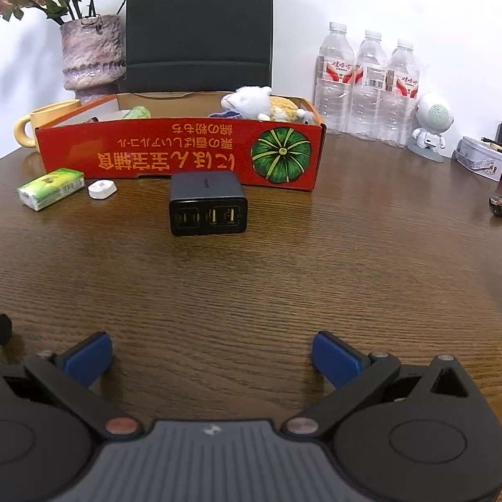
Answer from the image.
the black charger located at column 208, row 204 grip opening (mm) = 58
camera-to-black charger located at column 208, row 204 distance (mm) = 223
